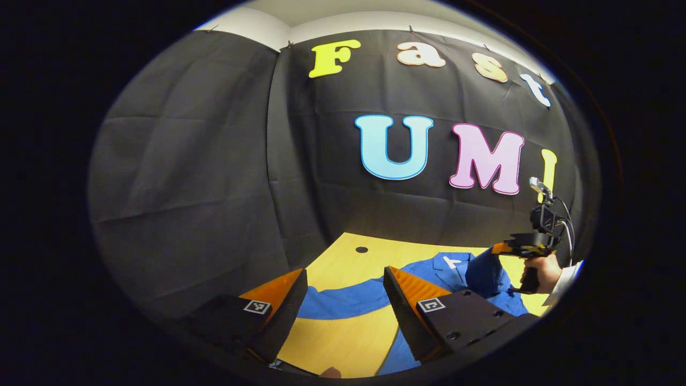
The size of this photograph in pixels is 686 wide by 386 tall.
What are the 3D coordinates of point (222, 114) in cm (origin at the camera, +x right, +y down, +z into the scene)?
(-55.3, -42.6, 55.3)

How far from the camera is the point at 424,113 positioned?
1.985ft

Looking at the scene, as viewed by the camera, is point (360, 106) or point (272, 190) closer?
point (360, 106)

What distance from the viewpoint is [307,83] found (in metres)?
0.726

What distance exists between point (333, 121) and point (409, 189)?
513 millimetres

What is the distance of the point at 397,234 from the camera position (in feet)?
2.718

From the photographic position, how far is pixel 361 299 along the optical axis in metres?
0.415

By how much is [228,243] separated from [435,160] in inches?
40.89

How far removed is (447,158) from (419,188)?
0.199 meters

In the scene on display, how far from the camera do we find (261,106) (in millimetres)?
721

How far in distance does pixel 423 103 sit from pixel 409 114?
0.095 m

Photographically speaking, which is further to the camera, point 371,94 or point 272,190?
point 272,190

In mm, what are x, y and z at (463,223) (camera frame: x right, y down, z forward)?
(579, 149, 669)

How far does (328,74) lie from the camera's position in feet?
2.207

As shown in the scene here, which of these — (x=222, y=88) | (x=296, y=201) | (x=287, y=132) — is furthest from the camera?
(x=296, y=201)

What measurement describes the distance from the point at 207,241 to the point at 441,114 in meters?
1.200

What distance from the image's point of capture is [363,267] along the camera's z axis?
603mm

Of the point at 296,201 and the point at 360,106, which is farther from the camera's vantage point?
the point at 296,201

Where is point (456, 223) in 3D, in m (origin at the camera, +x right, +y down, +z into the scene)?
(0.543, 0.146, 0.685)

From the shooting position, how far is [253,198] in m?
0.788

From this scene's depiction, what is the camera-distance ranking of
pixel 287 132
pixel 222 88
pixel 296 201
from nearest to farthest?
pixel 222 88 → pixel 287 132 → pixel 296 201

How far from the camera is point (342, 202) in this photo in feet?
2.922

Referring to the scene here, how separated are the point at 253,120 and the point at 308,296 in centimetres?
89.9
